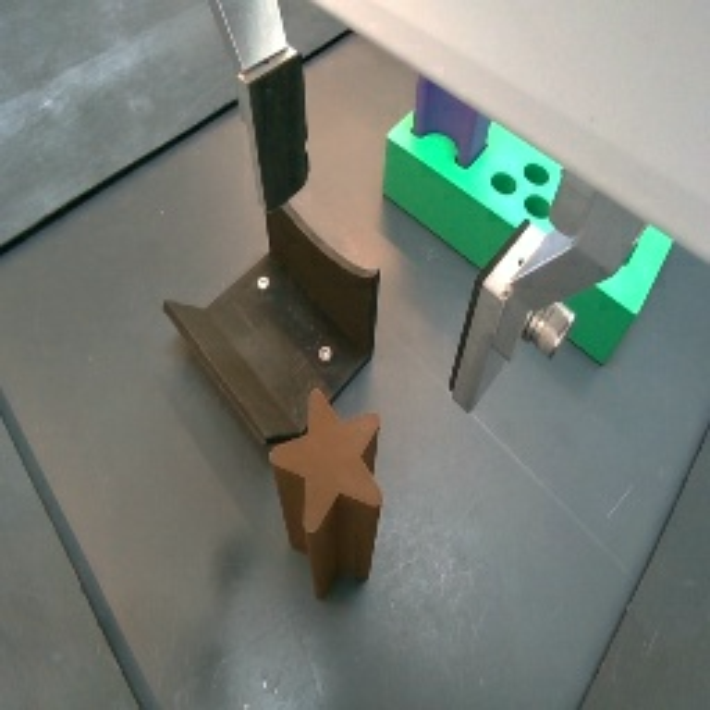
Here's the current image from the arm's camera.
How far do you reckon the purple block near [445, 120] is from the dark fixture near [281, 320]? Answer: approximately 19 cm
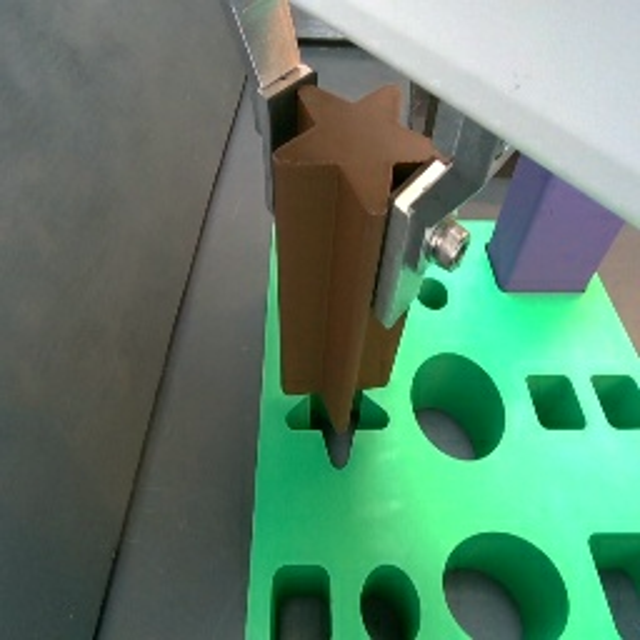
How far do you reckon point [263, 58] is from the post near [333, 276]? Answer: approximately 6 cm
